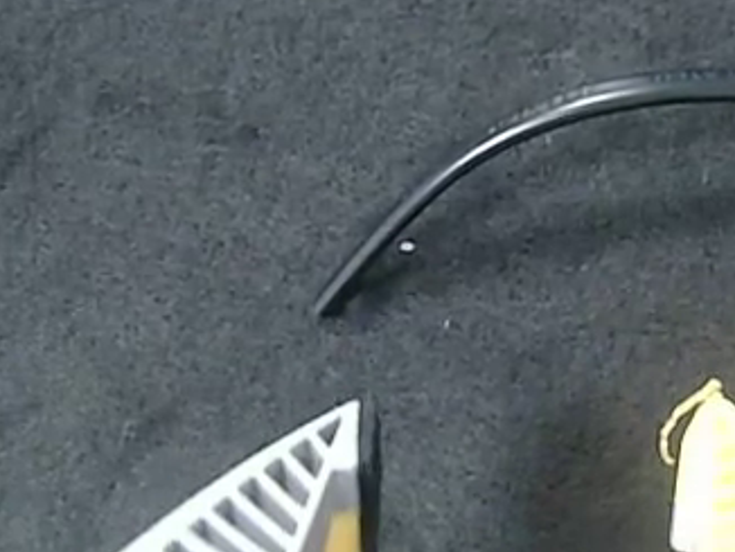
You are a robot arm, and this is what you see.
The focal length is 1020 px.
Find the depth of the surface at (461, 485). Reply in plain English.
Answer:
The distance between the lens and the surface at (461, 485) is 14.9 cm.
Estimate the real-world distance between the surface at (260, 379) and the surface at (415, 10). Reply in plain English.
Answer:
From the surface at (260, 379) to the surface at (415, 10) it is 6.6 cm.
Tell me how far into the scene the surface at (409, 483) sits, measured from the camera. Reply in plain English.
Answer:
In this image, the depth of the surface at (409, 483) is roughly 15.1 cm.
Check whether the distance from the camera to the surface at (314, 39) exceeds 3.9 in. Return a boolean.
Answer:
true
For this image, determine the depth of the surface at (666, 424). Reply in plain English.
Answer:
The estimated depth of the surface at (666, 424) from the camera is 14.4 cm.
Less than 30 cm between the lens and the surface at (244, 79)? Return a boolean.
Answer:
true
